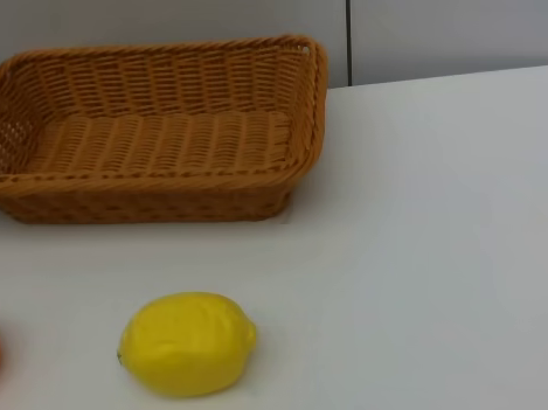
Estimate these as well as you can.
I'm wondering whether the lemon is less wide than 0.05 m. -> No.
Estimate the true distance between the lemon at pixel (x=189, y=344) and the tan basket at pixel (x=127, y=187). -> About 0.140 m.
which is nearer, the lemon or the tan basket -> The lemon.
